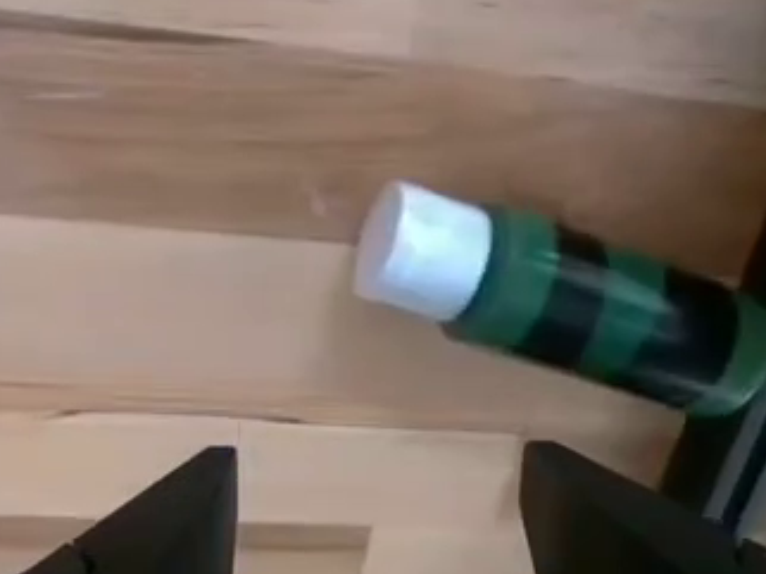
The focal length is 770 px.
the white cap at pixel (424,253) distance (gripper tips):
2.9 inches
